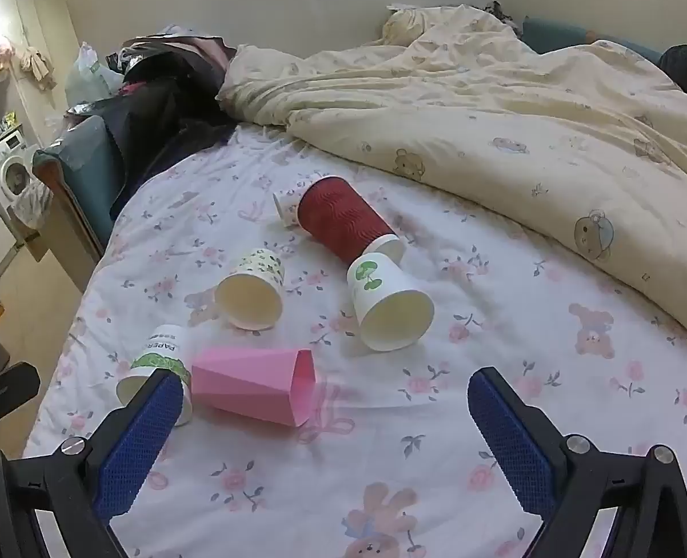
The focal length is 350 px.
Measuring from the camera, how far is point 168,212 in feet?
1.797

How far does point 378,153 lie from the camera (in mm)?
526

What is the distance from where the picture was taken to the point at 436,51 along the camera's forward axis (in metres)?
0.924

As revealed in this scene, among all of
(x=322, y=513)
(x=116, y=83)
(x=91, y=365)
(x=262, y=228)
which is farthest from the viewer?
(x=116, y=83)

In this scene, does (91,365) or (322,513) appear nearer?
(322,513)

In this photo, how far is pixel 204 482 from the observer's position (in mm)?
239

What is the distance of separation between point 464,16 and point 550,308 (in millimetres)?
1196

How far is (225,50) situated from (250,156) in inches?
28.75

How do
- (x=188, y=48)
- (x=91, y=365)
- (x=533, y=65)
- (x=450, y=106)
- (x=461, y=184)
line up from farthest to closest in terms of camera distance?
(x=188, y=48)
(x=533, y=65)
(x=450, y=106)
(x=461, y=184)
(x=91, y=365)

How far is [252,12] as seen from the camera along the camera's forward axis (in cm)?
116.6

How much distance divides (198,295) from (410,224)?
0.280 m

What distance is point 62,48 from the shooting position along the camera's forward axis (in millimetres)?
1859

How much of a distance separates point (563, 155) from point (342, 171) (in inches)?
14.14

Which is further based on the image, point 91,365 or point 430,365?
point 91,365

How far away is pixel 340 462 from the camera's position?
0.247 m

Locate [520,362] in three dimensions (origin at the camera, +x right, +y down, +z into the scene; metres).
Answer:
(0.158, 0.074, 0.278)

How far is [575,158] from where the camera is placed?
1.232 ft

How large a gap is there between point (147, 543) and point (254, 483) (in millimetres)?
111

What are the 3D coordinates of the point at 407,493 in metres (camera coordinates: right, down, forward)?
(0.049, 0.156, 0.220)

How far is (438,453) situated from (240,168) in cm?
59.9

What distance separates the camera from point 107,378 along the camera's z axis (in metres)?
0.317

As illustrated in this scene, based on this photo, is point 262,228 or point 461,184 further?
point 262,228

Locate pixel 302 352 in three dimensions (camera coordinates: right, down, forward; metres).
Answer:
(-0.032, 0.057, 0.269)
